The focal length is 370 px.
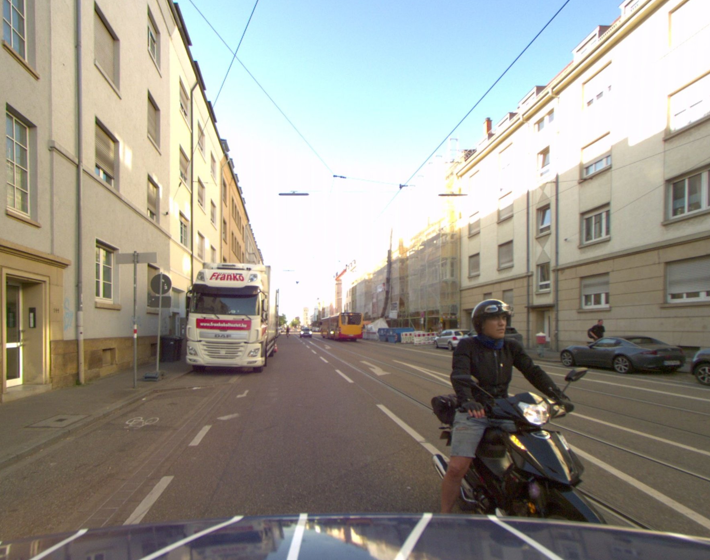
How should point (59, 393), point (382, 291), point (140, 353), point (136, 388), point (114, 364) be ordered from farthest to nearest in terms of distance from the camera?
point (382, 291) → point (140, 353) → point (114, 364) → point (136, 388) → point (59, 393)

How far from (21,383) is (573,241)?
2356 cm

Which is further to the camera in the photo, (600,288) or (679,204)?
(600,288)

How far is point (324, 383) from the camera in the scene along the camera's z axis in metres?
10.3

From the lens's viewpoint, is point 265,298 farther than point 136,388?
Yes

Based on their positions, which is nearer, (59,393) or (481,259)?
(59,393)

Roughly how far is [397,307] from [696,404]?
3539 centimetres

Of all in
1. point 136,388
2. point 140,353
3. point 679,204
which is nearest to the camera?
point 136,388

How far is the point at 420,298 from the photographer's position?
3687 cm

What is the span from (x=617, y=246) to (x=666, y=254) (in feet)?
7.60

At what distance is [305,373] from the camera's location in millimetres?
12637

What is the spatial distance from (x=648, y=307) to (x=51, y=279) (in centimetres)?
2092

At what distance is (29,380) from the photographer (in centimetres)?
667

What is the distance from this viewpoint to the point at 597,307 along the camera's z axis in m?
19.6

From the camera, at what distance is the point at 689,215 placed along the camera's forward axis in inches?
633

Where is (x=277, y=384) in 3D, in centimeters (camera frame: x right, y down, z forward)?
(-229, 303, 1018)

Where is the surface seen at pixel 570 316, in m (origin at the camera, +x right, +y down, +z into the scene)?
(10.98, 2.10, 20.88)

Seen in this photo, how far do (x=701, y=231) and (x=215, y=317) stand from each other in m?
17.3

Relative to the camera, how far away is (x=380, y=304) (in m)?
52.2

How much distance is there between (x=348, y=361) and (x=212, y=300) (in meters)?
7.61

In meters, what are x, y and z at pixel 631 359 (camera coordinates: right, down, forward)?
(8.71, 2.68, 12.94)

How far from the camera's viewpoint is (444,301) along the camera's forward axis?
119 feet

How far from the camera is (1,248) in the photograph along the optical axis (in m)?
5.90
